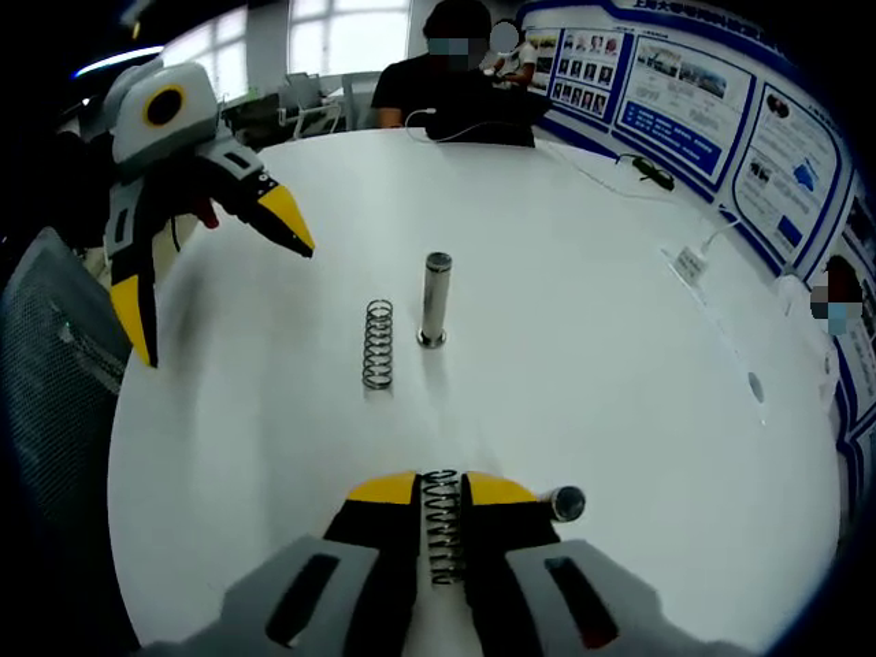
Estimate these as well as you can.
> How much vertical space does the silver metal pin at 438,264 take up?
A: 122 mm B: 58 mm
B
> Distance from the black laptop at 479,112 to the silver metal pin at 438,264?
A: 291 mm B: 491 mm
B
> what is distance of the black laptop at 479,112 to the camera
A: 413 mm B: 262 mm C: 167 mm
A
